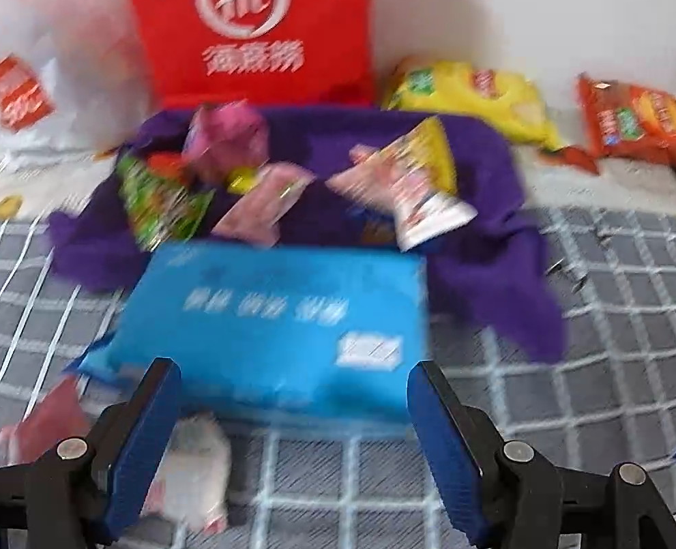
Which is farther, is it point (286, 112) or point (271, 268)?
point (286, 112)

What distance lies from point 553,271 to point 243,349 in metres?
0.23

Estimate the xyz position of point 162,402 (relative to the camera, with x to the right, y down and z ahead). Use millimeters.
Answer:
(-42, 32, 93)

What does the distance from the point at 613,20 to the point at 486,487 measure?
0.55m

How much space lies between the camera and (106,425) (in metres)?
0.08

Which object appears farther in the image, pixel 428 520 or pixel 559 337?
pixel 559 337

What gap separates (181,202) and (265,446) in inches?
7.39

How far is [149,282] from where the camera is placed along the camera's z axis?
0.694 feet

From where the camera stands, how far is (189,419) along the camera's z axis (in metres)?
0.20

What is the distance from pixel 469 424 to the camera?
85 mm

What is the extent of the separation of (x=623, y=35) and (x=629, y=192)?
0.22 meters

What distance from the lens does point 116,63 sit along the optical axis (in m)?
0.36

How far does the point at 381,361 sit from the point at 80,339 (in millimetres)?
209

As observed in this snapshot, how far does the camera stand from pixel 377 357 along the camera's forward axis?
0.18 meters

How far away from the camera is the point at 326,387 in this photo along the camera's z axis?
0.18 m

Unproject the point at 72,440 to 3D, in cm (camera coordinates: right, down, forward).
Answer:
(-5.3, 3.5, 6.9)

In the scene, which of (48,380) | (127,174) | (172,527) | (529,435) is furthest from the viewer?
(127,174)

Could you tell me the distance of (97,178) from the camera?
15.08 inches

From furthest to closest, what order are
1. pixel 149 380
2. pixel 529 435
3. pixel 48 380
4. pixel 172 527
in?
pixel 48 380
pixel 529 435
pixel 172 527
pixel 149 380

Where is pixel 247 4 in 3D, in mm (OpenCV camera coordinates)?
(-74, -239, 310)

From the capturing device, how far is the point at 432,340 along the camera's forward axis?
253 millimetres

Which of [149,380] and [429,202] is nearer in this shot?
[149,380]

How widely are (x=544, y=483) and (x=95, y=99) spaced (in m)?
0.47
